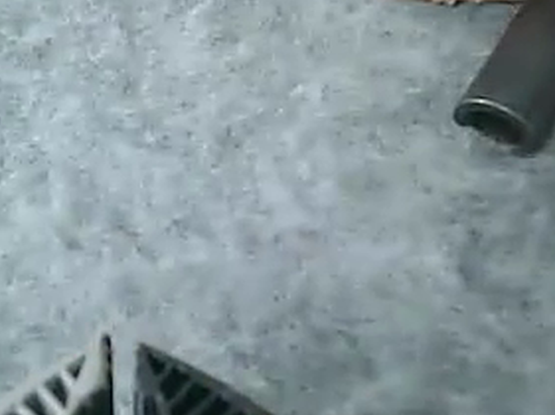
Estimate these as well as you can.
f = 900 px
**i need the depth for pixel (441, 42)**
~7.6 inches

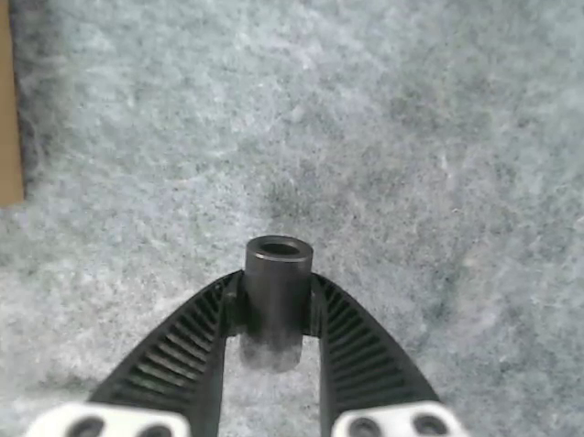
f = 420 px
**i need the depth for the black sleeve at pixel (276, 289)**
~4.3 inches

